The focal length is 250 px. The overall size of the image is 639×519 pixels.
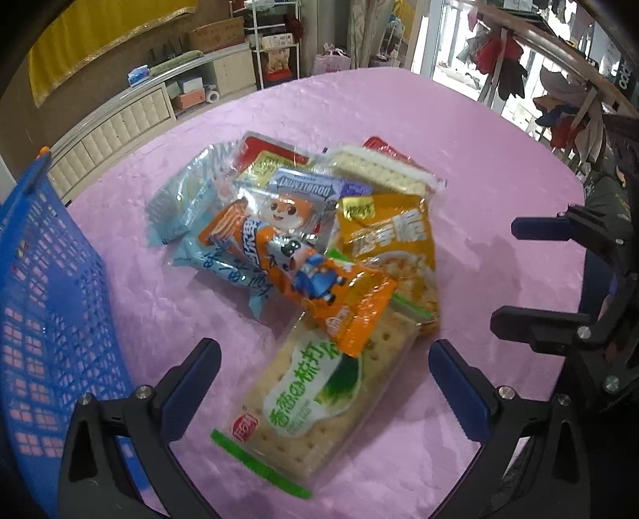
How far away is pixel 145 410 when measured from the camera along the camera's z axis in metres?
0.05

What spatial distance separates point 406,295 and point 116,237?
0.26m

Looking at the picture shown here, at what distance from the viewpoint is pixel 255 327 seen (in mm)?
142

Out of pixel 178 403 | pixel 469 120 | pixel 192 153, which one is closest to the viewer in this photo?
pixel 178 403

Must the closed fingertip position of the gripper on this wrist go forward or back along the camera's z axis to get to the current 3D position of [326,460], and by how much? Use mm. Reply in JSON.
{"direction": "back", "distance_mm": 42}

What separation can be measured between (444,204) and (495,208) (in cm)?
6.5

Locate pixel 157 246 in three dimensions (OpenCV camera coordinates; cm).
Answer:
(-14.0, -1.8, 17.4)

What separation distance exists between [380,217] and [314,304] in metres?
0.06

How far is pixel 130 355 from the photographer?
0.12 metres

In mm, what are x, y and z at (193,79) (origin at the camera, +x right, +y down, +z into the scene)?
(-743, -1086, 949)

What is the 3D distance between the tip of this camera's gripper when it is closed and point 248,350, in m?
0.05

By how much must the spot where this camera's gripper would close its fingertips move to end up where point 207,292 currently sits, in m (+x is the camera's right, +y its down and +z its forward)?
(-0.078, -0.018, 0.023)

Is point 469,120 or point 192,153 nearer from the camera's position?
point 192,153

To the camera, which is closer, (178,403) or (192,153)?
(178,403)

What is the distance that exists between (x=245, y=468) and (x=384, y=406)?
0.09 meters

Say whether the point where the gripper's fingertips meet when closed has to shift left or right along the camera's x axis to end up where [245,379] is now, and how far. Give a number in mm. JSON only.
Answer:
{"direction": "left", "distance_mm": 44}

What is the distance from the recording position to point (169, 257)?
16.8 centimetres

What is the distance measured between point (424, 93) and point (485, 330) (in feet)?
1.45

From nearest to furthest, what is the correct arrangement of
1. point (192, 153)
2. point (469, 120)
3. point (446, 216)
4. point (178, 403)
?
1. point (178, 403)
2. point (446, 216)
3. point (192, 153)
4. point (469, 120)

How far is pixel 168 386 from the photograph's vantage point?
65 millimetres

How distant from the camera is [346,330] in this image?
99mm

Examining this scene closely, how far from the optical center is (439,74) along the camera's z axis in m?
1.25

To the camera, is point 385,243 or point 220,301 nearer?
point 385,243

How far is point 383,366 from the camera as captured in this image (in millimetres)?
103

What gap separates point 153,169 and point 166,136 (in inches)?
3.71

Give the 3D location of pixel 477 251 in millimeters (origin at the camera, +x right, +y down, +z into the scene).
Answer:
(125, -13, 170)

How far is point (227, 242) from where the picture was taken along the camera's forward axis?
0.13m
